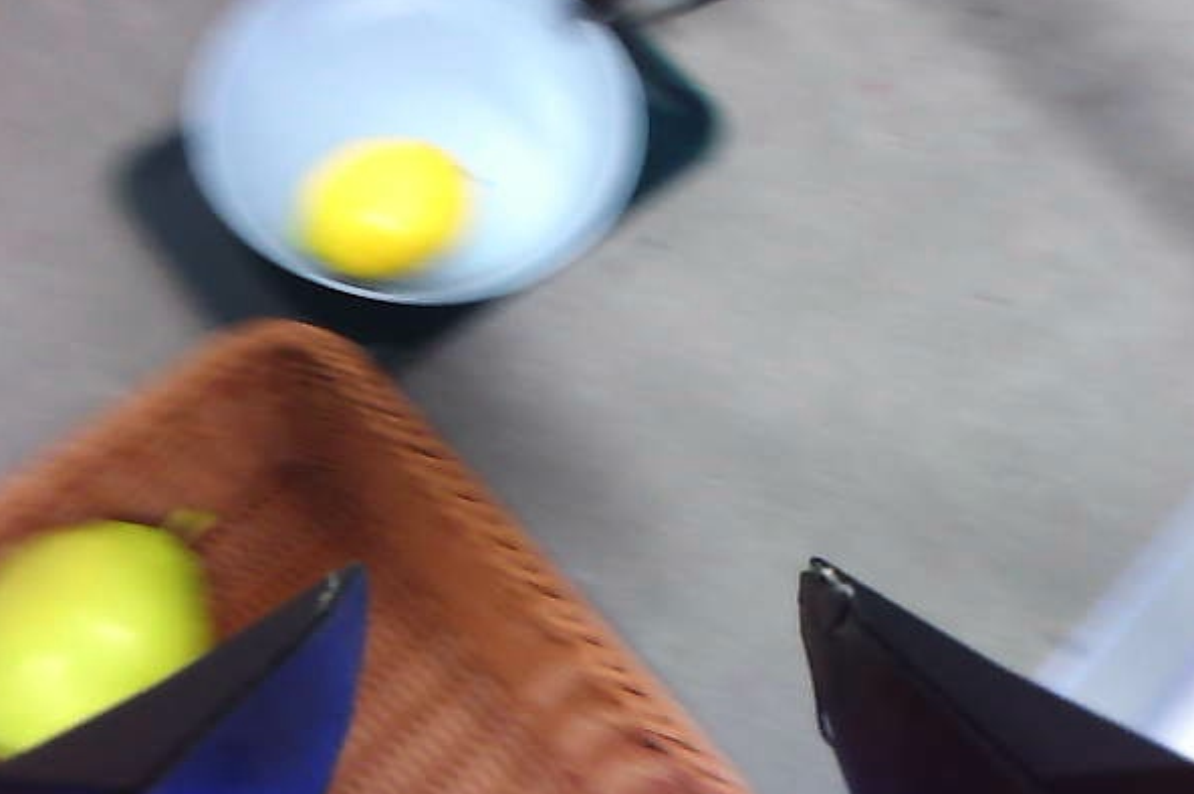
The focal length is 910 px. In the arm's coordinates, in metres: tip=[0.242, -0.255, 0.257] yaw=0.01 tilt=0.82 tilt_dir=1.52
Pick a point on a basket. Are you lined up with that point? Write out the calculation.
Basket: pixel (452, 627)
Where the gripper would land if lowered vertically: (546, 760)
Offset right in the image ~ -0.039 m
Offset up in the image ~ 0.048 m
Image right, in the arm's axes = (cos(yaw), sin(yaw)) = (cos(0.01), sin(0.01)) = (1.000, 0.010)
Image up, in the arm's axes = (-sin(yaw), cos(yaw)) = (-0.010, 1.000)
Move = offset right * image right + offset up * image up = -0.039 * (1.000, 0.010) + 0.048 * (-0.010, 1.000) = (-0.039, 0.048) m
Target = tip + move = (0.242, -0.255) + (-0.039, 0.048) = (0.203, -0.207) m
Length of the move = sqrt((-0.039)**2 + 0.048**2) = 0.062 m
Lined up (within 0.02 m)? 0.062 >= 0.02, so no
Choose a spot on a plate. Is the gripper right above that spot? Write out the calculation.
Plate: pixel (509, 103)
Where the gripper would land if lowered vertically: (546, 760)
Offset right in the image ~ -0.024 m
Offset up in the image ~ 0.321 m
Image right, in the arm's axes = (cos(yaw), sin(yaw)) = (cos(0.01), sin(0.01)) = (1.000, 0.010)
Image up, in the arm's axes = (-sin(yaw), cos(yaw)) = (-0.010, 1.000)
Move = offset right * image right + offset up * image up = -0.024 * (1.000, 0.010) + 0.321 * (-0.010, 1.000) = (-0.027, 0.321) m
Target = tip + move = (0.242, -0.255) + (-0.027, 0.321) = (0.215, 0.066) m
Length of the move = sqrt((-0.027)**2 + 0.321**2) = 0.322 m
Lined up (within 0.02 m)? 0.322 >= 0.02, so no
